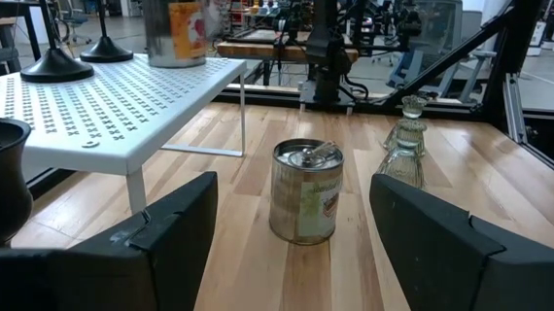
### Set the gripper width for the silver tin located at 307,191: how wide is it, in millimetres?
70mm.

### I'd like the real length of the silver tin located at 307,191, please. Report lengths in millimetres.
112mm.

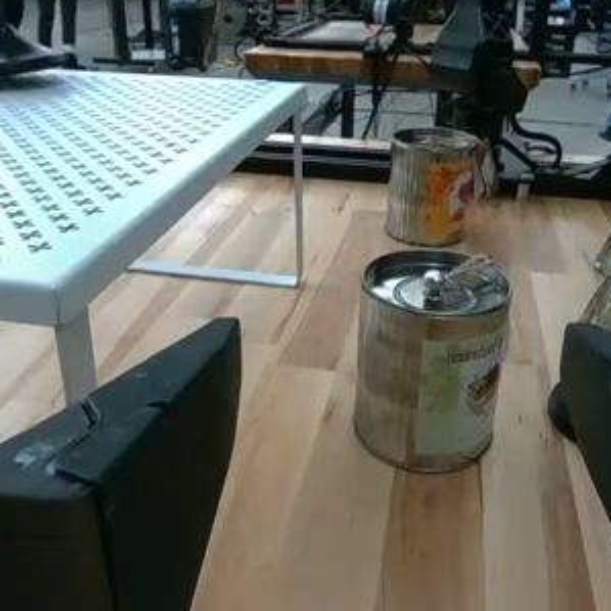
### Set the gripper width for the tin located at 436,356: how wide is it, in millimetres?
70mm.

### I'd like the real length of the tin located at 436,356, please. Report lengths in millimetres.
112mm.

